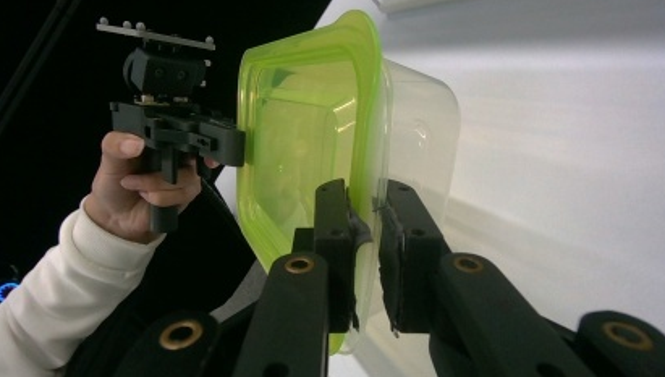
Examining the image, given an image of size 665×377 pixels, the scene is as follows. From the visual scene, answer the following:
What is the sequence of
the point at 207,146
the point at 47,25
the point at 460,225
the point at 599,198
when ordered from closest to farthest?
the point at 599,198 → the point at 460,225 → the point at 207,146 → the point at 47,25

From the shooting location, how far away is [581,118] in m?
0.172

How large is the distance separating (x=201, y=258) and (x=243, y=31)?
2.749ft

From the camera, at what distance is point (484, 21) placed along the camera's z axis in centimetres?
25.5

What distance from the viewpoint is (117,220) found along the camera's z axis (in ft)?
1.071

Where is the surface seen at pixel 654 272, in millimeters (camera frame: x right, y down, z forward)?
(118, 31, 128)

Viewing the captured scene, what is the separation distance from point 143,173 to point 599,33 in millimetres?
328

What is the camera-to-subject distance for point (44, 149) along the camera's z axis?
972 mm

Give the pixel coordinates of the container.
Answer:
(314, 133)

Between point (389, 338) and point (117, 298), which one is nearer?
point (389, 338)

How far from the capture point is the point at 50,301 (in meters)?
0.343

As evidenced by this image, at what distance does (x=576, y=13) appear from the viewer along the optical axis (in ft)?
0.657

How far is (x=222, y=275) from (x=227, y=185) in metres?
1.038

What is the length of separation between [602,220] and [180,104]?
0.292m

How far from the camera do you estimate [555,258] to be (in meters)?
0.154

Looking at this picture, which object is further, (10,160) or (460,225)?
(10,160)

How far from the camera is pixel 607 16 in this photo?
7.30 inches

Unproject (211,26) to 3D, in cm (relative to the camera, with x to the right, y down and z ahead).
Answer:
(-35.9, -48.0, 103.8)
